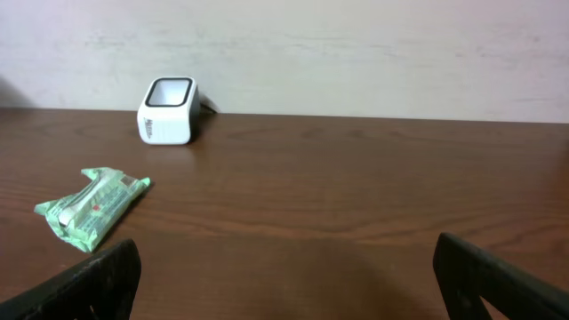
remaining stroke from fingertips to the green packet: 172 mm
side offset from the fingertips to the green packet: 208 mm left
